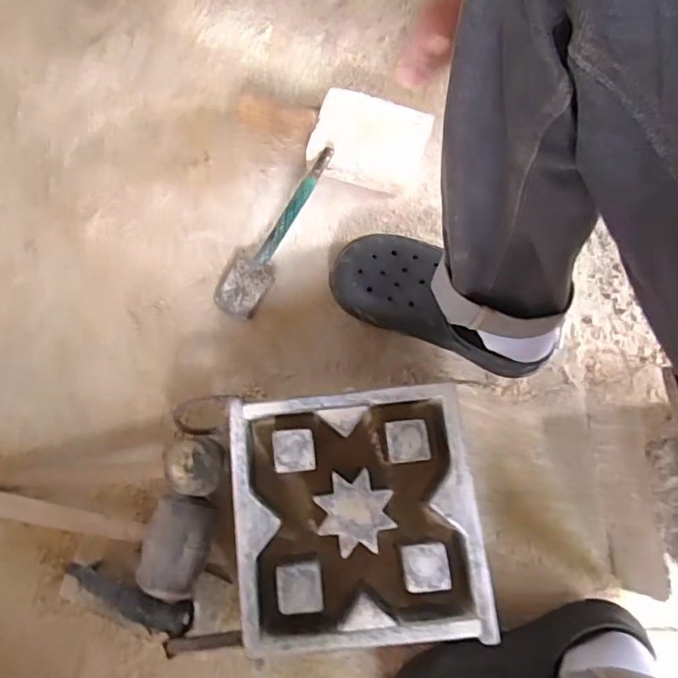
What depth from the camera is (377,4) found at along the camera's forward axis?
798mm

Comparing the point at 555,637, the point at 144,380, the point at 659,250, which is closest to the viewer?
the point at 659,250

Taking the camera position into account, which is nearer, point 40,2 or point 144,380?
point 144,380

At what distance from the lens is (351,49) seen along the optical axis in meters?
0.771

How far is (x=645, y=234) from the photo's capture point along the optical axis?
14.53 inches

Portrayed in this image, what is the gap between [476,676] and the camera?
0.569 metres

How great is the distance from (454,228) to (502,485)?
0.342 metres

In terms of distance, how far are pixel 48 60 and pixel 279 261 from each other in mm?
461

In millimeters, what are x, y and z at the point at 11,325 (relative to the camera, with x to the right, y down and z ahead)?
(-427, -20, 694)

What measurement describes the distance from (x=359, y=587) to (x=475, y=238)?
14.41 inches

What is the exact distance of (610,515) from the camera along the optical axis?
26.12 inches

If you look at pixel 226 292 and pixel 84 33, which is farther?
pixel 84 33

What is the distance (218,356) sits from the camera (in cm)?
68.4

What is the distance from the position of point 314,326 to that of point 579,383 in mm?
337

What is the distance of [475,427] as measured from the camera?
0.679m

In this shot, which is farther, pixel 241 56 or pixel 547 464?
pixel 241 56

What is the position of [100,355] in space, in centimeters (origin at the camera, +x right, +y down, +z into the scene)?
(-30.4, 1.9, 68.5)

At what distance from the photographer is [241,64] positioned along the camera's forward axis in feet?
2.476

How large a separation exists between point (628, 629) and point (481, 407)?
26.0 cm

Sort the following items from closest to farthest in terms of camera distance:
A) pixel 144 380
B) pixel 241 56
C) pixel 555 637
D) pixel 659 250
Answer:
1. pixel 659 250
2. pixel 555 637
3. pixel 144 380
4. pixel 241 56

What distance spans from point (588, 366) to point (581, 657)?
319 mm

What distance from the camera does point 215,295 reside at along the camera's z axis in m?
0.694

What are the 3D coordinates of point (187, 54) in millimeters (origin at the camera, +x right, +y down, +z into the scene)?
(-221, -413, 763)
